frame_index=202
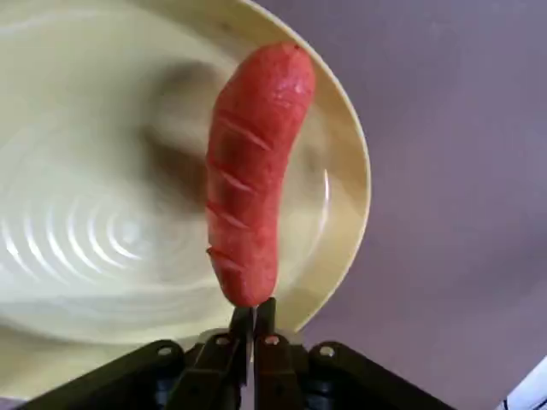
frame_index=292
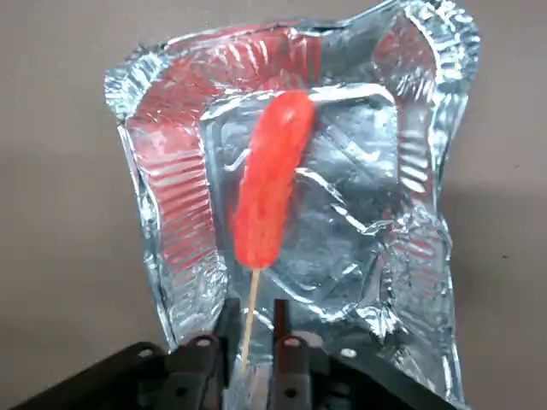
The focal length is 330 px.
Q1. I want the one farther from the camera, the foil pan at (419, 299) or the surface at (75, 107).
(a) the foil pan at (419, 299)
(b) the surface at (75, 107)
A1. b

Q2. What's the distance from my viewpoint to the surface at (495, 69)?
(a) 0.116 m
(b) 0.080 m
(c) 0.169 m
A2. c

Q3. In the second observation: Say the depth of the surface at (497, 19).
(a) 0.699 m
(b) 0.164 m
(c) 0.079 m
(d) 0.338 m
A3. b

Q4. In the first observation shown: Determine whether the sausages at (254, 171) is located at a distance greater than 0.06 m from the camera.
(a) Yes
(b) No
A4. a

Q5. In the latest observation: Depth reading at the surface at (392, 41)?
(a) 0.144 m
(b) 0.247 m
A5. a

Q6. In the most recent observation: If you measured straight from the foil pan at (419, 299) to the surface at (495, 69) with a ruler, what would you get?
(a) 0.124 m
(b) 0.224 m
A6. a

